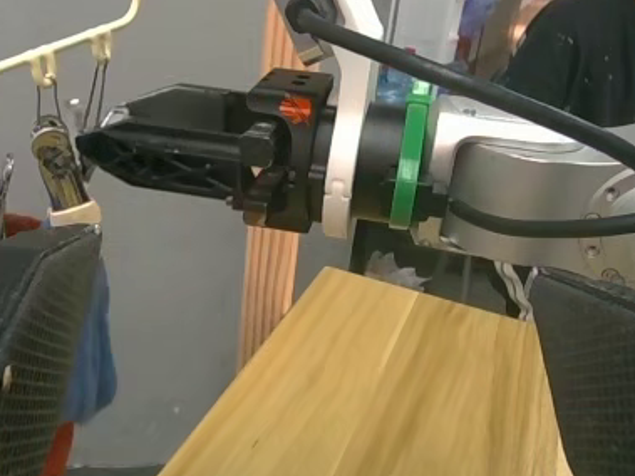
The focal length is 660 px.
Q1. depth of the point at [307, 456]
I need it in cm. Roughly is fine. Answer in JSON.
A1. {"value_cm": 42}

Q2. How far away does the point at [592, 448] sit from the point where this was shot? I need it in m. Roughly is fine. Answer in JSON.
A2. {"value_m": 0.09}

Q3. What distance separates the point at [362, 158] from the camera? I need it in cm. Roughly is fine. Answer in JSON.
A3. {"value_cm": 25}

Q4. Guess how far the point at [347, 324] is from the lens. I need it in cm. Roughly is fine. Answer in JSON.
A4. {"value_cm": 56}

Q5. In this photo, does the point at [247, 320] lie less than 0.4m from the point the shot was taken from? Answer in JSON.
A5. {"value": false}

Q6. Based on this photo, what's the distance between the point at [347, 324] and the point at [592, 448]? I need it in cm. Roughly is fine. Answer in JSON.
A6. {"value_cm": 48}

